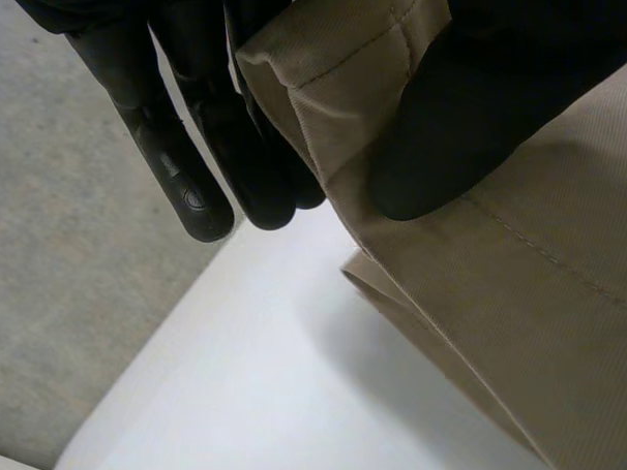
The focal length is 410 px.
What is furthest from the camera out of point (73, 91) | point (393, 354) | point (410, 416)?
point (73, 91)

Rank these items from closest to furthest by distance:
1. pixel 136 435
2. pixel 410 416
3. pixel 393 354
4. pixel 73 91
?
pixel 410 416
pixel 393 354
pixel 136 435
pixel 73 91

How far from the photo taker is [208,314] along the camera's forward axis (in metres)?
0.434

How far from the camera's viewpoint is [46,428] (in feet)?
1.744

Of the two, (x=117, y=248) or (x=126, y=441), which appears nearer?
(x=126, y=441)

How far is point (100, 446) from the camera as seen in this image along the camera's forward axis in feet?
1.422

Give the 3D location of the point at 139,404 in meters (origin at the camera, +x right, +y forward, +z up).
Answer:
(-0.182, 0.422, -0.177)

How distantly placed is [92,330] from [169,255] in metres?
0.137

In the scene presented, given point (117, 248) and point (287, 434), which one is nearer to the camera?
point (287, 434)

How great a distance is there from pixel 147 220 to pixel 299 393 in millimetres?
383

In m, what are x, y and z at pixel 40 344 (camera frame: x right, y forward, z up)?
(-0.346, 0.511, -0.139)

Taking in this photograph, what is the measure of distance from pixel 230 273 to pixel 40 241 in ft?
0.791

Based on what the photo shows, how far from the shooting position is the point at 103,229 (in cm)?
51.5

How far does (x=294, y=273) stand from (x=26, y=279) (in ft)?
1.219

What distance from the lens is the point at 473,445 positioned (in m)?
0.143

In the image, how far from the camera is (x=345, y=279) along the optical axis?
0.891 feet

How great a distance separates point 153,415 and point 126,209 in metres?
0.266

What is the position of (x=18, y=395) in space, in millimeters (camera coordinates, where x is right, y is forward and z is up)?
(-376, 512, -204)

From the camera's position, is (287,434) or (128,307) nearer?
(287,434)

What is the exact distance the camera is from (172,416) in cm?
34.0

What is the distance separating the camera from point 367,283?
244 mm

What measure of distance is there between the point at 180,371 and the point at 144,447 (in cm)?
7.1

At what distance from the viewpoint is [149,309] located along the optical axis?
0.554m
